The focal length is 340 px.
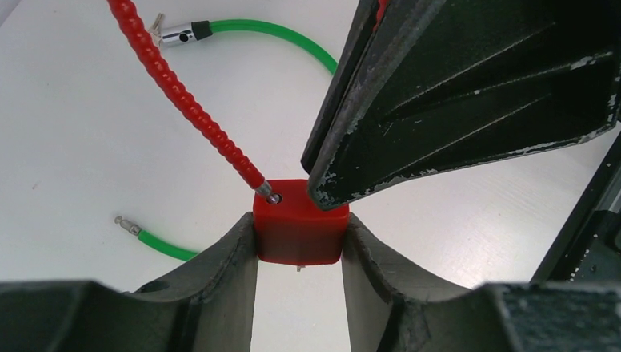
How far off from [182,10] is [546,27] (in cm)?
44.1

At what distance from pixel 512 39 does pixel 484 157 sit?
31mm

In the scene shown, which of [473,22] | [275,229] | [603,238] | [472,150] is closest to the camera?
[473,22]

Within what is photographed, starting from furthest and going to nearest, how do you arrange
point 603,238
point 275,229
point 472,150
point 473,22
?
point 603,238 → point 275,229 → point 472,150 → point 473,22

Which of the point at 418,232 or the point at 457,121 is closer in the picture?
the point at 457,121

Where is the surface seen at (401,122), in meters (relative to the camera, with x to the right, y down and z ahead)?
(0.025, -0.015, 0.094)

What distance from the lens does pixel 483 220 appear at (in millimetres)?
369

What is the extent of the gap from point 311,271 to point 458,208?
6.80 inches

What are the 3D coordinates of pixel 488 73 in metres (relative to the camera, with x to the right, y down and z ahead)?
(0.044, -0.026, 0.086)

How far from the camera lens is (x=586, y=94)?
0.084 m

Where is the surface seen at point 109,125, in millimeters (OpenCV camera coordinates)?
(-244, -61, 410)

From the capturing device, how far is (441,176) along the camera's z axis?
378 millimetres

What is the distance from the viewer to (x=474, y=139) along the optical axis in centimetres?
9.9

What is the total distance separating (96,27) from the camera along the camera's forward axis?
0.430m

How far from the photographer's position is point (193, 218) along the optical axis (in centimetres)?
38.8

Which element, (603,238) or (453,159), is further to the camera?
(603,238)

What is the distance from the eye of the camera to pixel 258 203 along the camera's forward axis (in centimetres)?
11.8

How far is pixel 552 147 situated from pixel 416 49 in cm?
4.6

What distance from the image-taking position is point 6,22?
0.439m

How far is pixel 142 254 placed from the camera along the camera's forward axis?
0.386 metres

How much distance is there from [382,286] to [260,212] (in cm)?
5.6

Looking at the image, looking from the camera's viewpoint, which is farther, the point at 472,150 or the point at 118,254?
the point at 118,254

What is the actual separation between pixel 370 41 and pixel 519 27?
35mm
